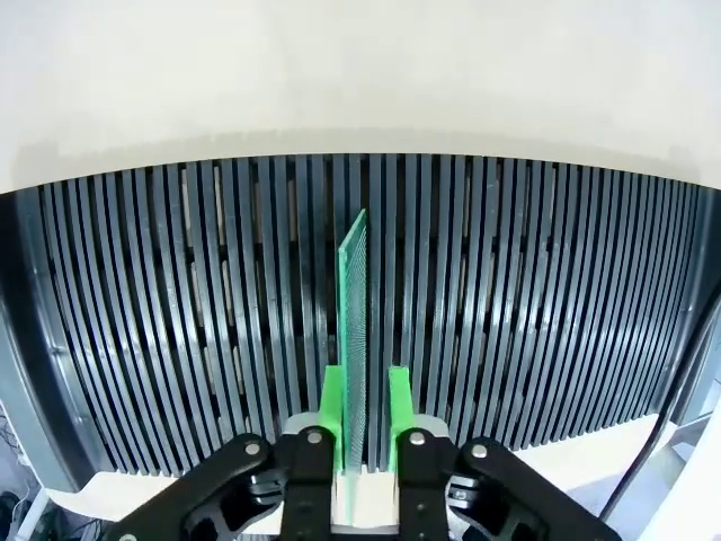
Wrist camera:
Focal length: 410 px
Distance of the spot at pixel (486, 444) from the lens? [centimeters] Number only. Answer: 9.8
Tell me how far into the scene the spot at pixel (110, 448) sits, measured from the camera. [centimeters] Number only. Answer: 19.8
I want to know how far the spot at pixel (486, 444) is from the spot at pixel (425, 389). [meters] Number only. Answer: 0.116
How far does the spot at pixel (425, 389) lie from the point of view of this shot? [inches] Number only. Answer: 8.4
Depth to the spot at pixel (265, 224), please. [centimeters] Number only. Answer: 17.1
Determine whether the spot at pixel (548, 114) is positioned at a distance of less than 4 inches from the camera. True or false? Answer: False
